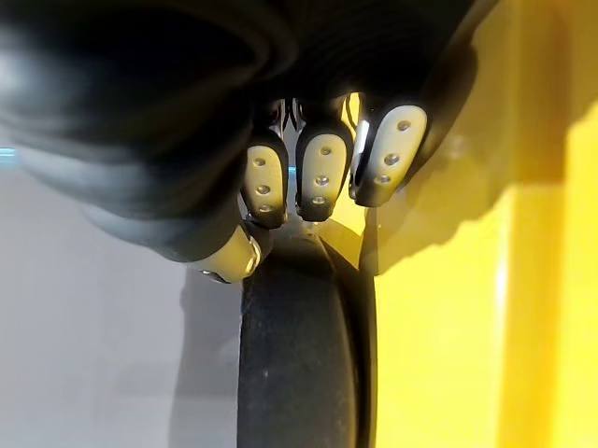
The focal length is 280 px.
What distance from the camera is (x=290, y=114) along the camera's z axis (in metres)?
0.109

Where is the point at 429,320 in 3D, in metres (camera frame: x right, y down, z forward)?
(0.054, 0.033, 0.111)

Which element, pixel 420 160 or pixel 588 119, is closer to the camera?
pixel 588 119

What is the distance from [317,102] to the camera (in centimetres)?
7.7

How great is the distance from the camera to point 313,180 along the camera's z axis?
104 millimetres

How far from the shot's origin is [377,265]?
135mm

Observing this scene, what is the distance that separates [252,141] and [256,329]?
8.0cm

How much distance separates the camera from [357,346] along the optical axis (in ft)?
0.449

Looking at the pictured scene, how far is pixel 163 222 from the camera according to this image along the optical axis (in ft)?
0.216

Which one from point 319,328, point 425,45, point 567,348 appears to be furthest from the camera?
point 319,328

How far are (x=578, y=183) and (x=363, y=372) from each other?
110 millimetres

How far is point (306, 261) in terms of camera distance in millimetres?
141

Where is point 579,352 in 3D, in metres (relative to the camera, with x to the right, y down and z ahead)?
(0.085, 0.034, 0.082)

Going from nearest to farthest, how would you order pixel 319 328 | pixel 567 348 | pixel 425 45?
1. pixel 425 45
2. pixel 567 348
3. pixel 319 328

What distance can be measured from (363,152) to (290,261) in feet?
0.214

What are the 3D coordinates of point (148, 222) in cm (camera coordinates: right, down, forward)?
(-3.2, -0.3, 6.4)

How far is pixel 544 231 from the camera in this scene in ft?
0.279

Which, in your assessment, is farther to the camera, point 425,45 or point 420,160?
point 420,160

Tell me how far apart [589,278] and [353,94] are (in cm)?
10.2

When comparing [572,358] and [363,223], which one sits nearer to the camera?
[572,358]

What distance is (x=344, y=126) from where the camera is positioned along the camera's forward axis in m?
0.090

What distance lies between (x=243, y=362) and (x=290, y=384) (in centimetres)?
2.2

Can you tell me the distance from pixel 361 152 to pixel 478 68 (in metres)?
0.038
